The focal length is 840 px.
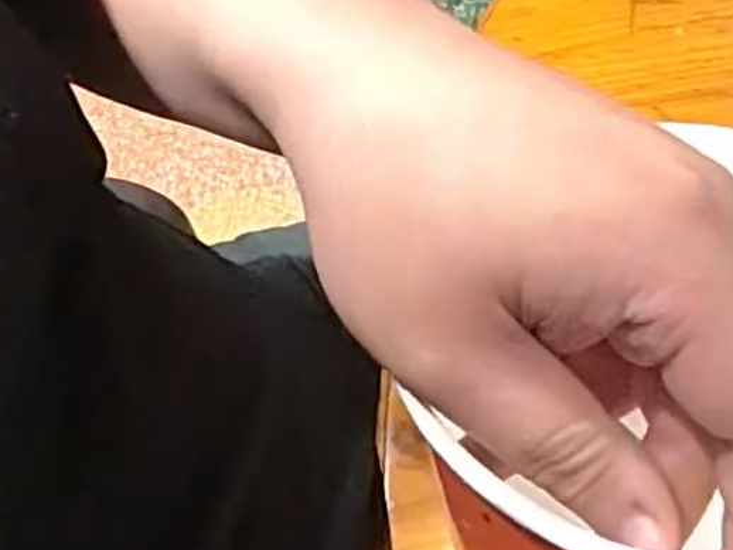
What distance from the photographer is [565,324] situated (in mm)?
159

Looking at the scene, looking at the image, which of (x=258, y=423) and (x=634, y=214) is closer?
(x=634, y=214)

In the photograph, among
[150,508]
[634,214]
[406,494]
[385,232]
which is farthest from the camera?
[406,494]

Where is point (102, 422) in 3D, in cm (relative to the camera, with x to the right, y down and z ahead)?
(-8.2, 4.6, 28.2)

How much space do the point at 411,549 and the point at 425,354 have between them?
18.7cm

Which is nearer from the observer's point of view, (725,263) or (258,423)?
(725,263)

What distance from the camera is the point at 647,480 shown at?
0.17 m

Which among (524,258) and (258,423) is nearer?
(524,258)

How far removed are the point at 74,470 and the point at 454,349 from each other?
16.2 cm

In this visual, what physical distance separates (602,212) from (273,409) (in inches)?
6.79

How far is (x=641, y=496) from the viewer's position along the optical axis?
0.555 feet

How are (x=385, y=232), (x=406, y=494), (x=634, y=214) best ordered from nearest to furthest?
(x=634, y=214)
(x=385, y=232)
(x=406, y=494)

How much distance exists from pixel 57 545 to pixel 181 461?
0.04 meters

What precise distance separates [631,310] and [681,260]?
13 mm

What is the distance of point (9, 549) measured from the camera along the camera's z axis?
10.79 inches

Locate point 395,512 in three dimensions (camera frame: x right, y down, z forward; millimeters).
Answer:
(13, 94, 343)

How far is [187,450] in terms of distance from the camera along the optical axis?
287mm

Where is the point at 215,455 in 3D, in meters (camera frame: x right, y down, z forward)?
(-0.048, 0.059, 0.289)

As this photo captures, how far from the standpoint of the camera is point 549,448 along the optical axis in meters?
0.17

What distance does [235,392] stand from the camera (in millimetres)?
292

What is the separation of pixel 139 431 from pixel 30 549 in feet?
0.14

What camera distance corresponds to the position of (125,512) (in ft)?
0.92

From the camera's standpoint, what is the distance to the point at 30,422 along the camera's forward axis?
27.7cm
